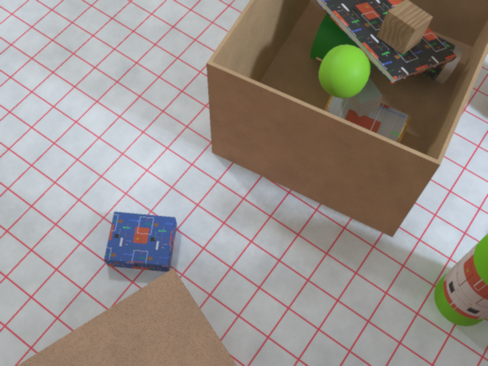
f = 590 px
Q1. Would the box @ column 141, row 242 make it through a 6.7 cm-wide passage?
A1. No.

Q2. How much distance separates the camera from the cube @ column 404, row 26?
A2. 77.8 cm.

